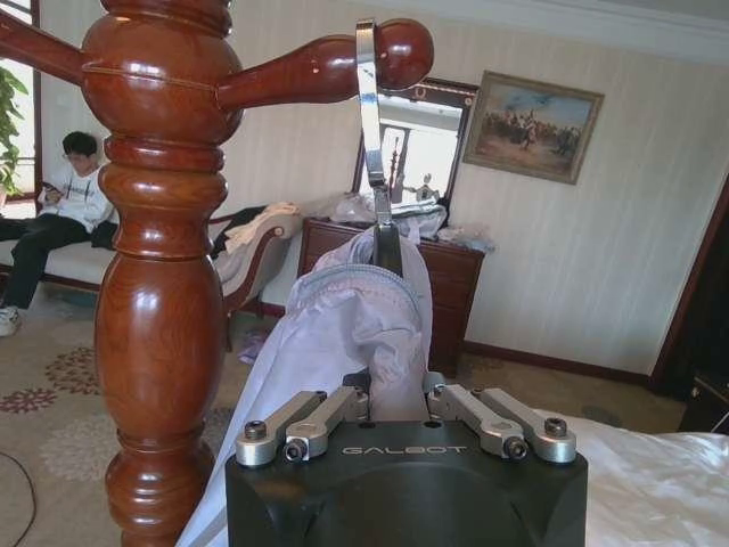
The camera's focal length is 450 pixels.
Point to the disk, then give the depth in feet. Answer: I can't find the disk in this picture.
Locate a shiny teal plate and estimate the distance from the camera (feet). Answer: There isn't a shiny teal plate in this view.
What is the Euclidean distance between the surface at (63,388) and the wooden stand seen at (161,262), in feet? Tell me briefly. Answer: 8.0 ft
